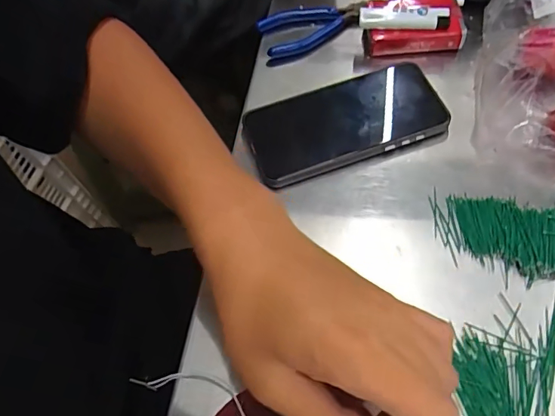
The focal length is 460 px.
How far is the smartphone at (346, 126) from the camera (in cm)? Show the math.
Edges: (250, 155), (437, 92)
Actual size across the view ≈ 16.8 cm
Size in the image = sqrt((437 - 250)^2 + (155 - 92)^2) = 197 px
Distance from the camera = focal length * actual size / size in the image = 460 * 16.8 / 197 = 39.2 cm
